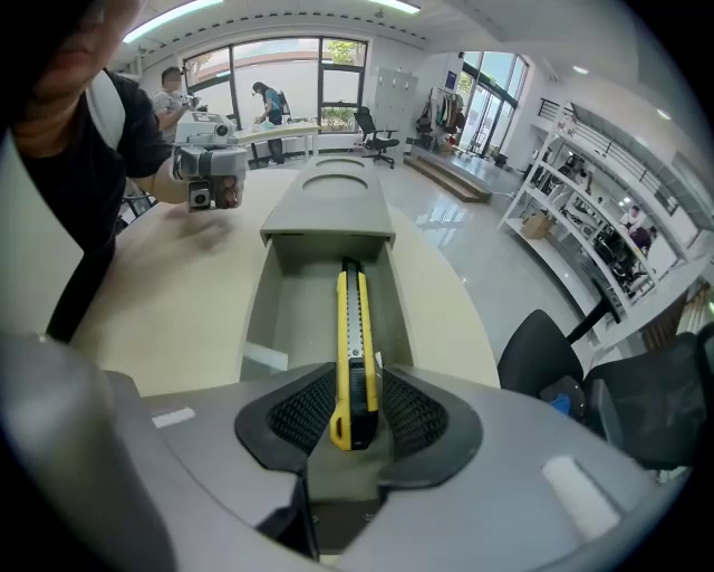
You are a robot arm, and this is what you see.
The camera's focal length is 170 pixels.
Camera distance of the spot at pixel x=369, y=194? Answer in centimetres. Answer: 18.8 centimetres.
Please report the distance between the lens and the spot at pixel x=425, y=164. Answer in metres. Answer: 2.817 metres.
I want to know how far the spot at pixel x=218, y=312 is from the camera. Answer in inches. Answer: 6.1 inches.
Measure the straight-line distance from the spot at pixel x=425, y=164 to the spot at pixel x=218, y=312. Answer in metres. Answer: 3.867 metres.
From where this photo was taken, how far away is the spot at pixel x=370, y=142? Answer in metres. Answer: 2.427 metres.
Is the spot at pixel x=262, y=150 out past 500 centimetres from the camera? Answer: Nope.
